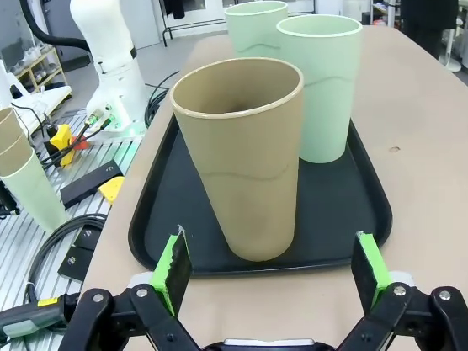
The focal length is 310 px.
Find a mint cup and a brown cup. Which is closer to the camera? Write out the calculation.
Mint cup: at (321, 44), depth ≈ 25.6 cm
Brown cup: at (252, 145), depth ≈ 17.0 cm
Compare the depths: 17.0 < 25.6
Closer to the camera: brown cup
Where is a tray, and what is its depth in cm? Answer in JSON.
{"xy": [342, 197], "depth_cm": 31.1}
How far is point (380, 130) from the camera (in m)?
0.407
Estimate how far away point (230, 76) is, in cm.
22.5
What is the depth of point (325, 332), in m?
0.209
